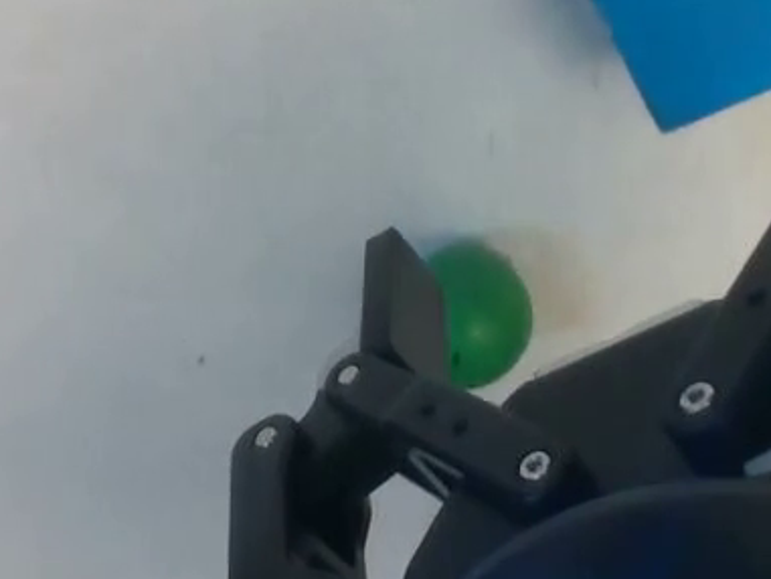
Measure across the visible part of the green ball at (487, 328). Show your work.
Actual size ≈ 4.3 cm
Edge pixels: (473, 242), (496, 379)
Size in the image = √((496 - 473)² + (379 - 242)²) = 139 px
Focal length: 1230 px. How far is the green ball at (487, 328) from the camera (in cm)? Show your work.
Distance = focal length × actual size / size in the image = 1230 × 4.3 / 139 = 38.1 cm
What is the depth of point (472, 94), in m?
0.35
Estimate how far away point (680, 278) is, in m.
0.39
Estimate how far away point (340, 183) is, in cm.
37.6
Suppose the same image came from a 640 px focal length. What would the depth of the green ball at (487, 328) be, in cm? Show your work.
Distance = focal length × actual size / size in the image = 640 × 4.3 / 139 = 19.8 cm
